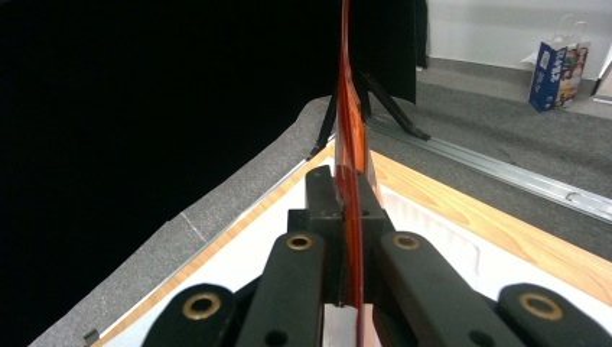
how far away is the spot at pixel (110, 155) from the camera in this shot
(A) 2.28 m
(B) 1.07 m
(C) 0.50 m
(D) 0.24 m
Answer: (B)
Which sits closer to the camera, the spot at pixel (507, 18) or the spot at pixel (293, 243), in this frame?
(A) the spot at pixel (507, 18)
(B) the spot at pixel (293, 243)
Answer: (B)
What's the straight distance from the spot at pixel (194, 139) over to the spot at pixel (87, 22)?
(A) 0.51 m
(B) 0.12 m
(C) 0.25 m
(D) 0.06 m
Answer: (A)
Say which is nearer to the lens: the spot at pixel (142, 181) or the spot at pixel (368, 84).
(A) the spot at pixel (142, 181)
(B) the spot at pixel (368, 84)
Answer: (A)
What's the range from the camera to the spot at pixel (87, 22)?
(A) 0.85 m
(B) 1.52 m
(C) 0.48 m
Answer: (A)
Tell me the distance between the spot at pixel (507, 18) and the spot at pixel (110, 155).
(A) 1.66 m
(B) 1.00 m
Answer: (A)
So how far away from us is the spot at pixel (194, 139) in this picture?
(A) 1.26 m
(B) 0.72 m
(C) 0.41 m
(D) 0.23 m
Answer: (A)
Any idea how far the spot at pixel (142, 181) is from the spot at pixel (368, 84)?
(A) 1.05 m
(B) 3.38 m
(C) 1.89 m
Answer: (A)
